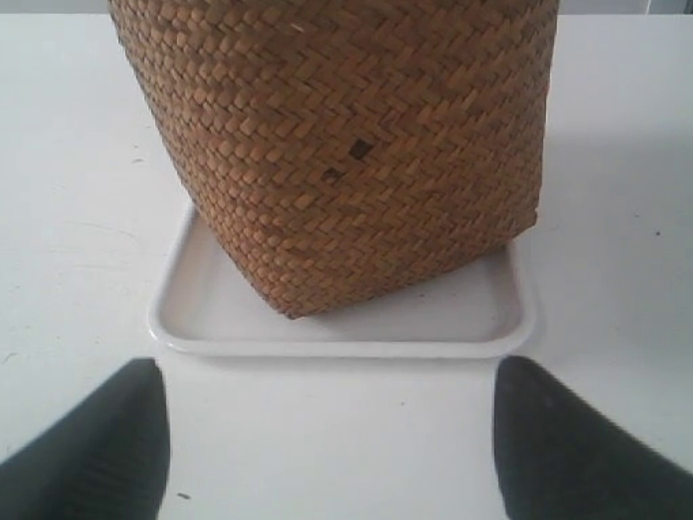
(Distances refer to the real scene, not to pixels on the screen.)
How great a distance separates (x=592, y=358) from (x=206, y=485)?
0.607 feet

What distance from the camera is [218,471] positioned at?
0.933 ft

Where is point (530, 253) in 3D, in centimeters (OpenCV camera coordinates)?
(10.5, -0.4, 38.8)

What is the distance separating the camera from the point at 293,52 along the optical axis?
9.63 inches

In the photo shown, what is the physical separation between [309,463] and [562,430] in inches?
8.26

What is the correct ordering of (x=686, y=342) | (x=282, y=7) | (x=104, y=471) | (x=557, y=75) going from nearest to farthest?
1. (x=104, y=471)
2. (x=282, y=7)
3. (x=686, y=342)
4. (x=557, y=75)

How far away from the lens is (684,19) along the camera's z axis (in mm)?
658

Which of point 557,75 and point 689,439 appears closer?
point 689,439

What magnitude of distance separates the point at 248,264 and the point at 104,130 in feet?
0.87

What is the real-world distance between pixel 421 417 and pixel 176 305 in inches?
5.80

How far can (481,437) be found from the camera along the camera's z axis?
0.11 m

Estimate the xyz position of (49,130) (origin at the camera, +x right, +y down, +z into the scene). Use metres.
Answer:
(-0.238, -0.104, 0.529)

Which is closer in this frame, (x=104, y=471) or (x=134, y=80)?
(x=104, y=471)

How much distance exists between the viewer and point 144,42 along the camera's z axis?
0.879 ft

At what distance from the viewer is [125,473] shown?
0.321 ft

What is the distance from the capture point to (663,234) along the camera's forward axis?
0.40m

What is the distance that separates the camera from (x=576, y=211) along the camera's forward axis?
41.7 centimetres

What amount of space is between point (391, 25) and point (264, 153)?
7.2 centimetres

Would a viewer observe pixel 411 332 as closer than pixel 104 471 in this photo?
No

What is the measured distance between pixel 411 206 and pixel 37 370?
0.657 ft

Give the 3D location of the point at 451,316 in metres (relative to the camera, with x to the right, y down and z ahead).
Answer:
(0.054, 0.029, 0.350)

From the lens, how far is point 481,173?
1.036 feet

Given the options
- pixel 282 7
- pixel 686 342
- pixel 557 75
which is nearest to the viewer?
pixel 282 7
